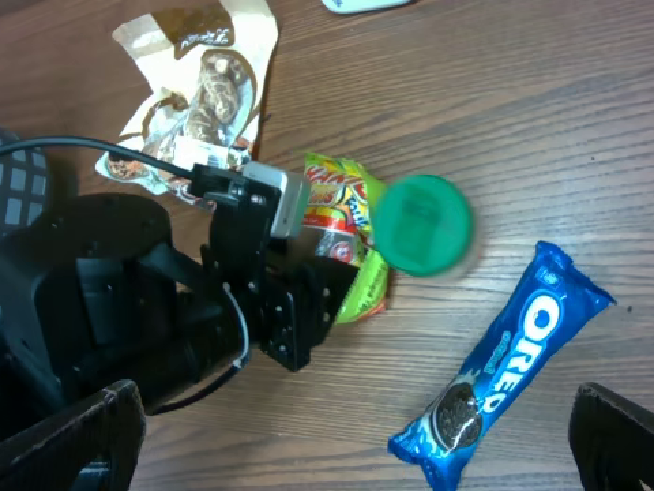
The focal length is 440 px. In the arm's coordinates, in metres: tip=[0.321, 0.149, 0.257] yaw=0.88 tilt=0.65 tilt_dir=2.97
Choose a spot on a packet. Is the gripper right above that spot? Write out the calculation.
Packet: pixel (556, 299)
Spot straight below the gripper: (475, 328)
Offset right in the image ≈ 0.055 m
Offset up in the image ≈ 0.022 m
Image right, in the arm's axes = (cos(yaw), sin(yaw)) = (cos(0.88), sin(0.88)) = (0.637, 0.771)
Image up, in the arm's axes = (-sin(yaw), cos(yaw)) = (-0.771, 0.637)
Move = offset right · image right + offset up · image up = 0.055 · (0.637, 0.771) + 0.022 · (-0.771, 0.637) = (0.018, 0.056) m
New position = tip + move = (0.321, 0.149) + (0.018, 0.056) = (0.339, 0.205) m
Length of the move = √(0.018² + 0.056²) = 0.059 m
Lined up (within 0.02 m)? 0.059 ≥ 0.02, so no
